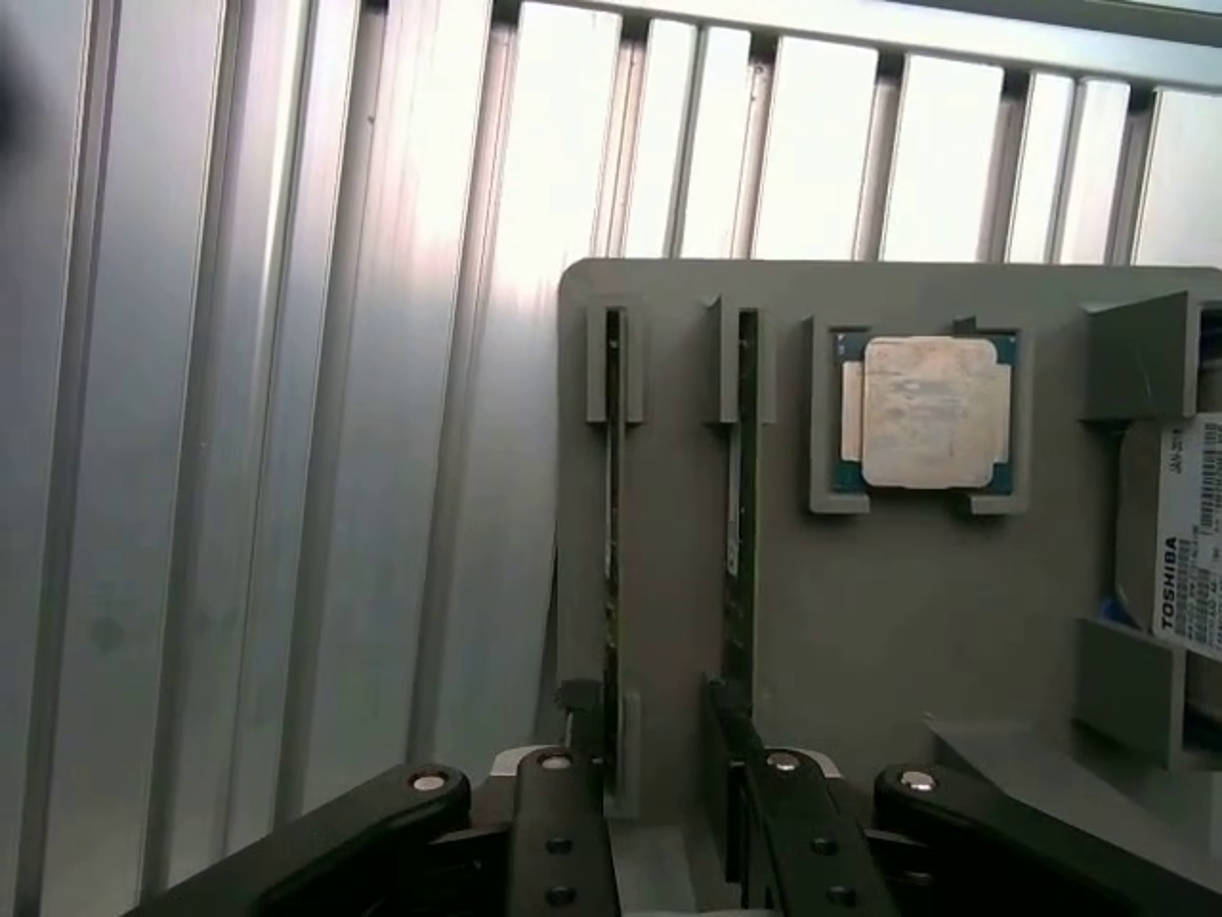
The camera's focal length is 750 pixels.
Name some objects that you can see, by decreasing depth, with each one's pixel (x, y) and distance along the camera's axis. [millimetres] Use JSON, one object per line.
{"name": "gray plastic tray", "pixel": [879, 619], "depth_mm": 230}
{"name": "green RAM module", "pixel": [741, 556], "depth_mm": 211}

